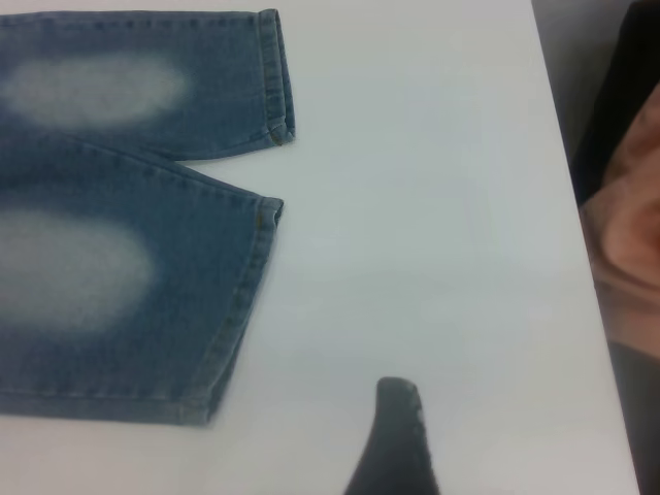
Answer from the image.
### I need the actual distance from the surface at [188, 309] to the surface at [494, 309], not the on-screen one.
224 millimetres

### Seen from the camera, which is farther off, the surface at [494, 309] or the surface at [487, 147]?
the surface at [487, 147]

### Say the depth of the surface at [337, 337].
448 millimetres

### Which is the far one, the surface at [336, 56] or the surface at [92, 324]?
the surface at [336, 56]

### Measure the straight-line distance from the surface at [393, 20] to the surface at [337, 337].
367 millimetres

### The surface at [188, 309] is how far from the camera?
454 millimetres

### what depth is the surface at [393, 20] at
649 millimetres

